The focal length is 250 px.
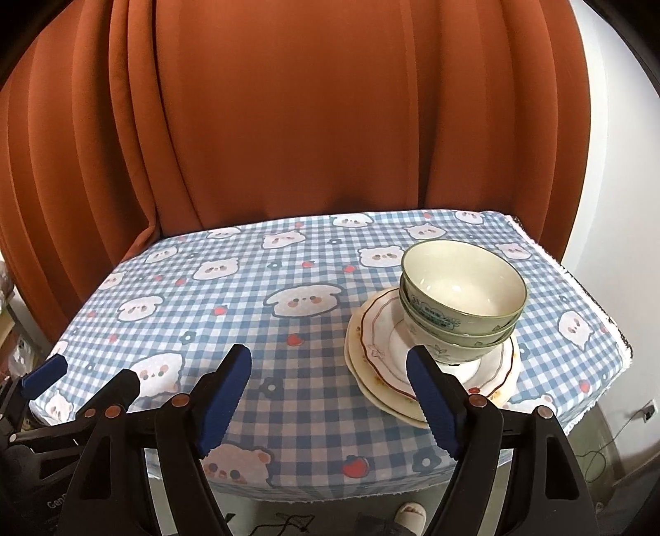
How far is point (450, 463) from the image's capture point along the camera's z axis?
0.589ft

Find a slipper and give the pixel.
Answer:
(413, 516)

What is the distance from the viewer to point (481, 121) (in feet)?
1.58

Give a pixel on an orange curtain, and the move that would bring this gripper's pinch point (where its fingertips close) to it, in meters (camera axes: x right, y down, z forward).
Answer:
(289,124), offset (-0.091, -0.404, 0.373)

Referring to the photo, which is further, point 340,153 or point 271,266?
point 340,153

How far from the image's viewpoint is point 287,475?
0.18m

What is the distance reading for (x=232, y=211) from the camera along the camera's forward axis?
2.082 feet

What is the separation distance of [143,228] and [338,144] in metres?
0.62

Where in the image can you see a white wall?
[619, 206]

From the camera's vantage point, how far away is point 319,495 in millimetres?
187

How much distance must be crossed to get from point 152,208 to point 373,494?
2.510 ft

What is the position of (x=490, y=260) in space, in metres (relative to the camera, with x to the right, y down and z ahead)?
(0.176, -0.024, 0.234)

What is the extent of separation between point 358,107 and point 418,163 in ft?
0.70

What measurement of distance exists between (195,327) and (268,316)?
119 mm

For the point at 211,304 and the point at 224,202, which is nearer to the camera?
the point at 211,304

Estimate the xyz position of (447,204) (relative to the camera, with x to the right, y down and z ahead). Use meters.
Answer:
(0.342, -0.225, 0.647)

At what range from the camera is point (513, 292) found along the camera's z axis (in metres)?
0.20

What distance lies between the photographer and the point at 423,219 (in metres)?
0.62

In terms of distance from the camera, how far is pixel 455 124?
1.638 ft

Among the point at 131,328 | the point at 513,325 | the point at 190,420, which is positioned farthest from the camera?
the point at 131,328
